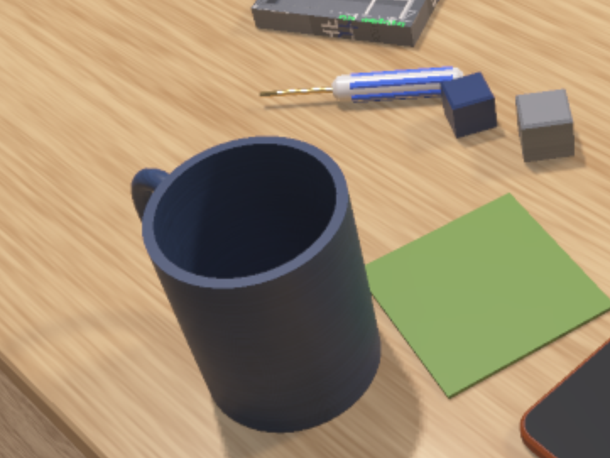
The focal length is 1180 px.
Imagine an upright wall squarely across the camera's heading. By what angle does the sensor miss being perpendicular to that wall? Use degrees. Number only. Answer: 45
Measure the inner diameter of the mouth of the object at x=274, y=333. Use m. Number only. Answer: 0.070
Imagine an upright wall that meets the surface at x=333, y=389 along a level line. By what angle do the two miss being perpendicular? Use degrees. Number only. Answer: 89
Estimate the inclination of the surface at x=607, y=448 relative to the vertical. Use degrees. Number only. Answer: 90
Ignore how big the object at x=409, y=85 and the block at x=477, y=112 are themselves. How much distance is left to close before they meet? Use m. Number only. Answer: 0.007
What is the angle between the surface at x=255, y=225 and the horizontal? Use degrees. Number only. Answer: 89
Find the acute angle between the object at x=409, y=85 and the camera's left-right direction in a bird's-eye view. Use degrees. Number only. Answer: 6
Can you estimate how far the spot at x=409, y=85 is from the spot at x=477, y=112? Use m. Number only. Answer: 0.045
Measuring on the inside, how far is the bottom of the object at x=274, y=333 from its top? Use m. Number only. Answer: 0.091
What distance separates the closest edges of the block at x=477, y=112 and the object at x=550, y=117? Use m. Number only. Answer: 0.010
